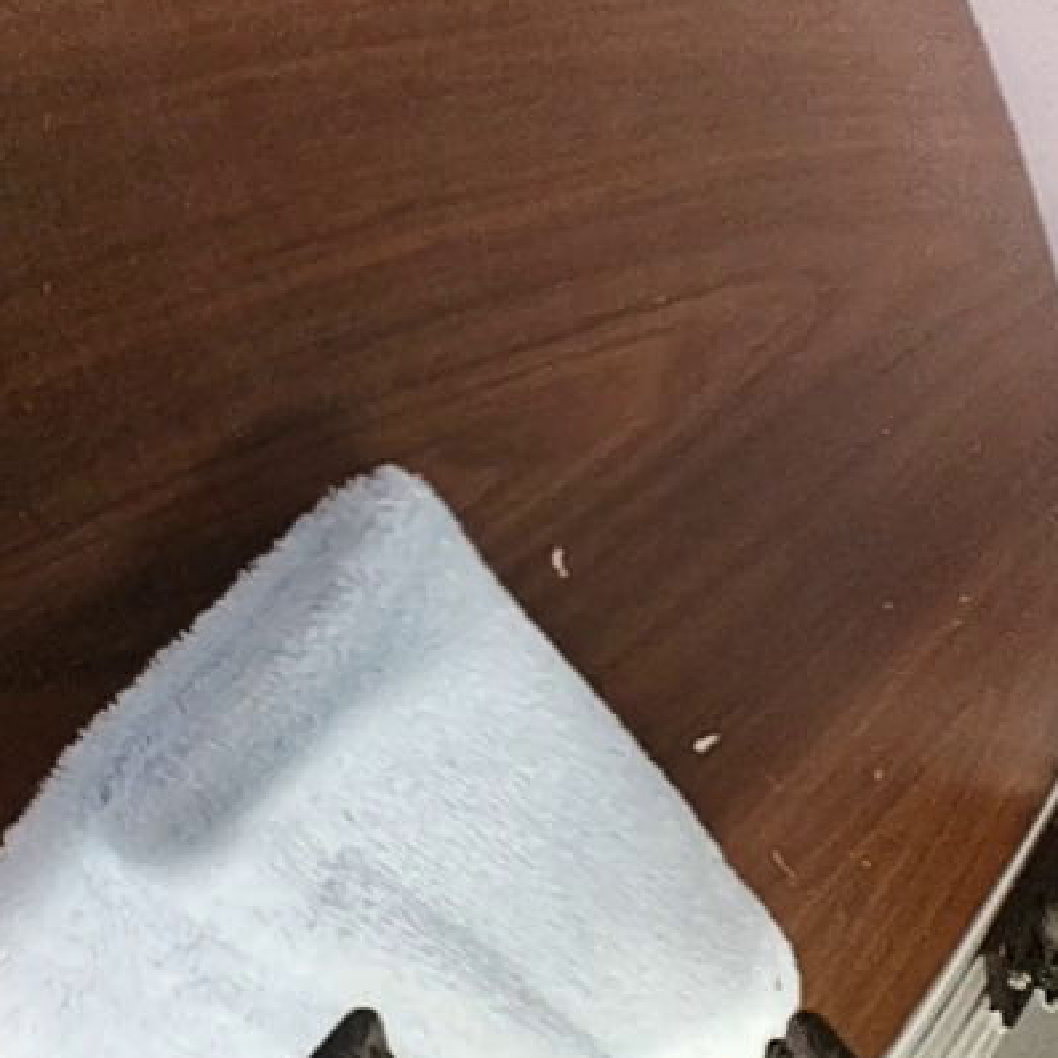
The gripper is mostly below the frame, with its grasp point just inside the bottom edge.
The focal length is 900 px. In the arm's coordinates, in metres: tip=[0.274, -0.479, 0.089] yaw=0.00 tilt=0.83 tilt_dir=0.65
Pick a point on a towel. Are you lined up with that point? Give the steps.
Towel: pixel (366, 888)
Where the gripper would land if lowered straight down: (339, 915)
Gap right in the picture ~ 0.006 m
Gap up in the picture ~ 0.004 m
Picture right, in the arm's axes = (cos(yaw), sin(yaw)) = (cos(0.00), sin(0.00)) = (1.000, 0.000)
Picture up, in the arm's axes = (-sin(yaw), cos(yaw)) = (0.000, 1.000)
Move = gap right * picture right + gap up * picture up = 0.006 * (1.000, 0.000) + 0.004 * (0.000, 1.000) = (0.006, 0.004) m
New position = tip + move = (0.274, -0.479) + (0.006, 0.004) = (0.280, -0.475) m
Distance to move = sqrt(0.006**2 + 0.004**2) = 0.007 m
Lined up (within 0.02 m)? 0.007 < 0.02, so yes
